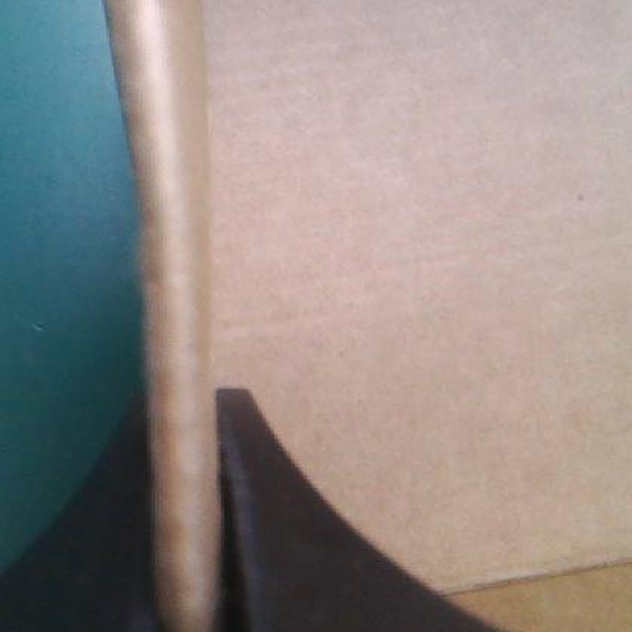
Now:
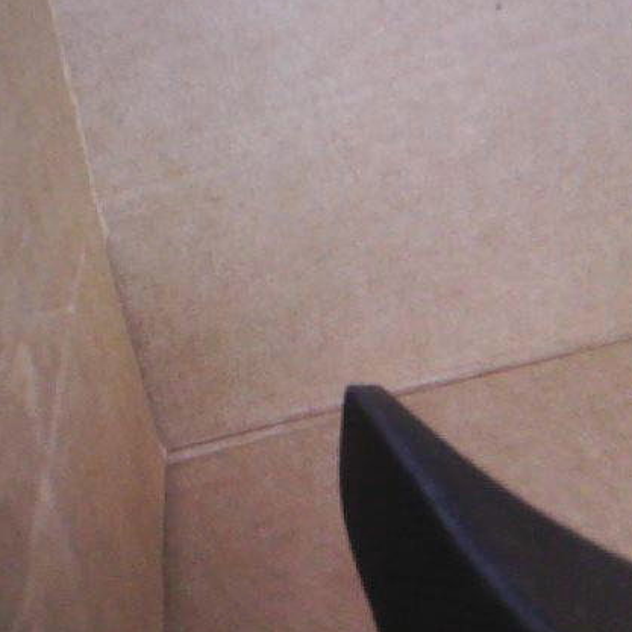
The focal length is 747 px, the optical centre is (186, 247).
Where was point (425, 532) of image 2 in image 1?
on the gripper
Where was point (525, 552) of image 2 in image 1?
on the gripper
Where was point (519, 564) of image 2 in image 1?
on the gripper
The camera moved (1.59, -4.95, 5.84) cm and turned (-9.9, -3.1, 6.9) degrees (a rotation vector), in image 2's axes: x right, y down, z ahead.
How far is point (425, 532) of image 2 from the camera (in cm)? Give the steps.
Same point in image 1: it moves with the camera, so can't triangulate
Depth ≈ 8.3 cm
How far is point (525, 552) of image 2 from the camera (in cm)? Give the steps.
Same point in image 1: it moves with the camera, so can't triangulate
Depth ≈ 7.2 cm
